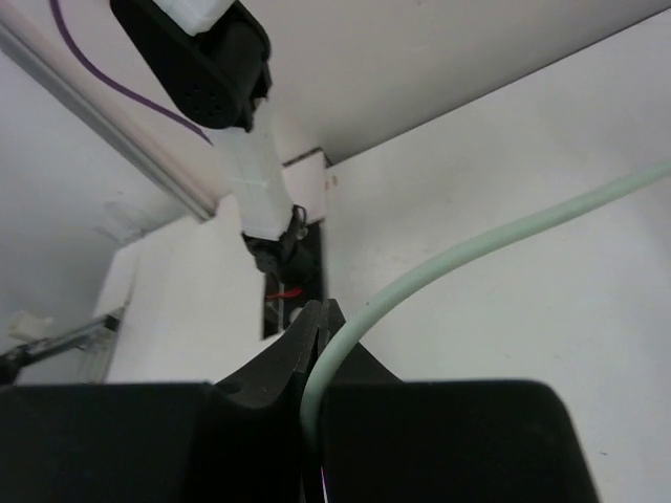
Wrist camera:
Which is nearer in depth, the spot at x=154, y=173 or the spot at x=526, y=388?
the spot at x=526, y=388
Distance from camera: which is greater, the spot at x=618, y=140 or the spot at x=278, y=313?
the spot at x=278, y=313
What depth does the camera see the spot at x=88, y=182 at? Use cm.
95.1 cm
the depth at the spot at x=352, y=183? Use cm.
74.8 cm
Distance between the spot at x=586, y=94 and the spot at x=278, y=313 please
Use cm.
56.7 cm
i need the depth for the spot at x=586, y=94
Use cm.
60.2 cm
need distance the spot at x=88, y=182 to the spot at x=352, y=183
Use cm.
63.9 cm
